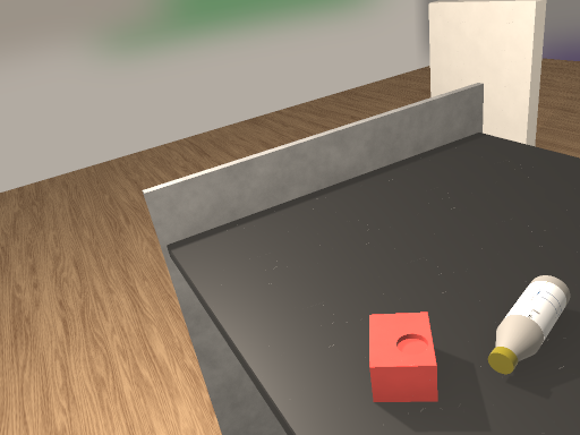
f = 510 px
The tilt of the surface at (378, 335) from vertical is 90 deg.
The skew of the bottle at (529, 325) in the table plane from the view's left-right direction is 49 deg.
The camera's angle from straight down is 64 deg.
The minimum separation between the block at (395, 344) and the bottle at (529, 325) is 63 millimetres.
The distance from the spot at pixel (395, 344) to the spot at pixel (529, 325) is 162 millimetres.
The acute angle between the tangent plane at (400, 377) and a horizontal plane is 90 deg.
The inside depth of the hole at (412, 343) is 7 millimetres.
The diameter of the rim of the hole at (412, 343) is 37 millimetres.
